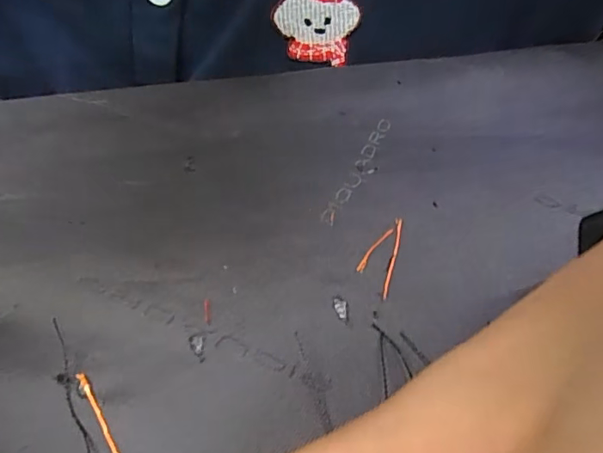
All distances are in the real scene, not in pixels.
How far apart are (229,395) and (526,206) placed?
0.330ft

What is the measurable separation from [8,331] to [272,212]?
0.218 ft

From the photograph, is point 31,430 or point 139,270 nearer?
point 31,430

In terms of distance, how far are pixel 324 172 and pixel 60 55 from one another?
5.48 inches

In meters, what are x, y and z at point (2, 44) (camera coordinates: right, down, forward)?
(-0.120, -0.073, 0.192)

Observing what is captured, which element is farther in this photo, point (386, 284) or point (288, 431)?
point (386, 284)

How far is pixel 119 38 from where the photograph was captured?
0.684ft

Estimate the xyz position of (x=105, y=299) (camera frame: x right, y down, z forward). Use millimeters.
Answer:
(-44, 17, 108)

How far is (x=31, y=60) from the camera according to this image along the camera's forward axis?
20.0 centimetres

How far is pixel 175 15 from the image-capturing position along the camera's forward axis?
20.5 centimetres

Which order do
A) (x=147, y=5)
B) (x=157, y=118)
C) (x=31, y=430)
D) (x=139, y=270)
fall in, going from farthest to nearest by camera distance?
1. (x=147, y=5)
2. (x=157, y=118)
3. (x=139, y=270)
4. (x=31, y=430)

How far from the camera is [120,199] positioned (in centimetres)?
12.6

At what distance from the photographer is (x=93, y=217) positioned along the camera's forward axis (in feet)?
0.401

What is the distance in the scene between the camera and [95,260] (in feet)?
0.375

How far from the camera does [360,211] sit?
0.132m

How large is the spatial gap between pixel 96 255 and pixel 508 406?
0.100 meters

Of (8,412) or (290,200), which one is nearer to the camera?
(8,412)

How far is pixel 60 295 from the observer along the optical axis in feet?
0.354

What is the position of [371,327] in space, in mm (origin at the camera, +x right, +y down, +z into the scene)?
(16, 23, 109)

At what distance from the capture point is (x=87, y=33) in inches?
8.02

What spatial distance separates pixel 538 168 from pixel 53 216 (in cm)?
14.2

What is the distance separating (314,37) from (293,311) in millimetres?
126

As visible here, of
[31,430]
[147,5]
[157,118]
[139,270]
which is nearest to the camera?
[31,430]
